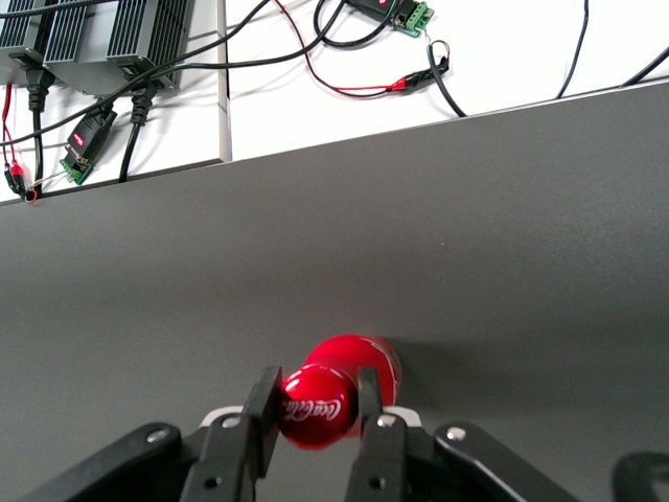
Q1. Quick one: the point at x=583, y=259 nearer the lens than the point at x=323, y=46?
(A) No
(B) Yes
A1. B

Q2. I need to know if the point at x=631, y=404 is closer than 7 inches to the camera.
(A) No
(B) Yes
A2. A

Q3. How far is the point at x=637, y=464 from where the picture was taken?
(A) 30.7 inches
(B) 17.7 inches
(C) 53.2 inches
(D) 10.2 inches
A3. D

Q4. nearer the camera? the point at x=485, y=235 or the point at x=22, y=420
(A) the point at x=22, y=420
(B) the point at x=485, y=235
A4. B

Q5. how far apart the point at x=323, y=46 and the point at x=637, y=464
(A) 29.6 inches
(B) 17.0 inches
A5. B

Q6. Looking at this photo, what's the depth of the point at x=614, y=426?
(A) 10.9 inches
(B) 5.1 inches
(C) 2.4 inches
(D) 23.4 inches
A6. A

